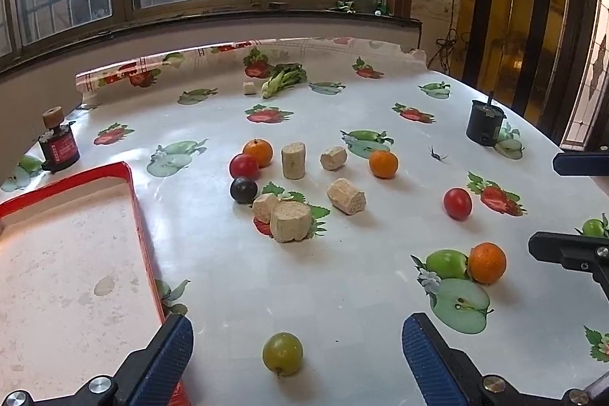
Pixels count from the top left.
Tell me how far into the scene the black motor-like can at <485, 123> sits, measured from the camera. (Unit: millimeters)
~442 millimeters
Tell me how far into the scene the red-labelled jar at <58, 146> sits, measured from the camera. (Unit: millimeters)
~374 millimeters
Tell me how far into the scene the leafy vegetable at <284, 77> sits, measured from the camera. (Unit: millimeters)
~603 millimeters
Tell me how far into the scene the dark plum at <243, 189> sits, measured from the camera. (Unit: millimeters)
~321 millimeters
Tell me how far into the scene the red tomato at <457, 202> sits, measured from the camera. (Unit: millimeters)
~310 millimeters
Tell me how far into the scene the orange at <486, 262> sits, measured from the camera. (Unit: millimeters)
~241 millimeters
